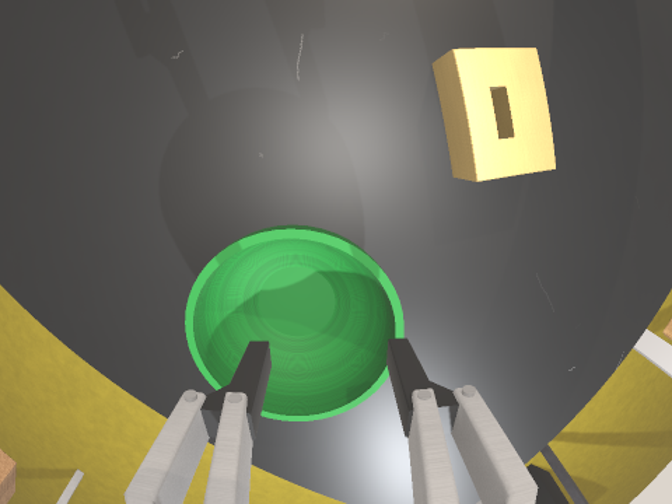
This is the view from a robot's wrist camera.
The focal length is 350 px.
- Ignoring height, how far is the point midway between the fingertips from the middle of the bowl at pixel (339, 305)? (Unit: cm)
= 1.7
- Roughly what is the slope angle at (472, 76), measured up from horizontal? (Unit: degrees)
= 0
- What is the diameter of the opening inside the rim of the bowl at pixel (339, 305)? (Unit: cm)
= 9.7
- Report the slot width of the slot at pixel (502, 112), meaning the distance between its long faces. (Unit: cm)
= 1.0
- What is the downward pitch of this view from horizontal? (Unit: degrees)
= 74
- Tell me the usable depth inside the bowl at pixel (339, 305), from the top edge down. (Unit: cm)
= 4.3
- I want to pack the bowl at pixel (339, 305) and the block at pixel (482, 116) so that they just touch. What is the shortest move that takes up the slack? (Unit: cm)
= 6.4
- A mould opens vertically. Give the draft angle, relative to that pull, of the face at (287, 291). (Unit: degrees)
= 90
